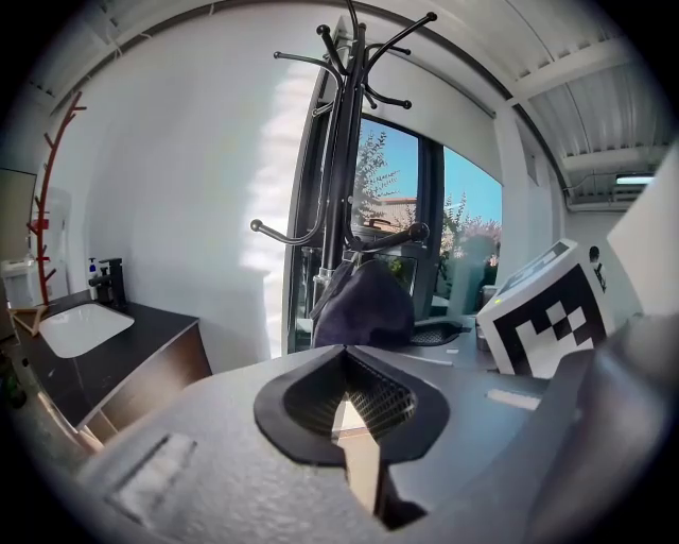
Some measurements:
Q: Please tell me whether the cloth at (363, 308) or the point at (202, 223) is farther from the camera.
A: the point at (202, 223)
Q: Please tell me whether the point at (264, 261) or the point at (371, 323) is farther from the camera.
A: the point at (264, 261)
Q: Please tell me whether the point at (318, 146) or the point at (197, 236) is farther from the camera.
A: the point at (318, 146)
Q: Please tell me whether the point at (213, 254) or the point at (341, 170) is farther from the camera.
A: the point at (213, 254)
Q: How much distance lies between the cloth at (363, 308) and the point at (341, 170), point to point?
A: 20.5 cm
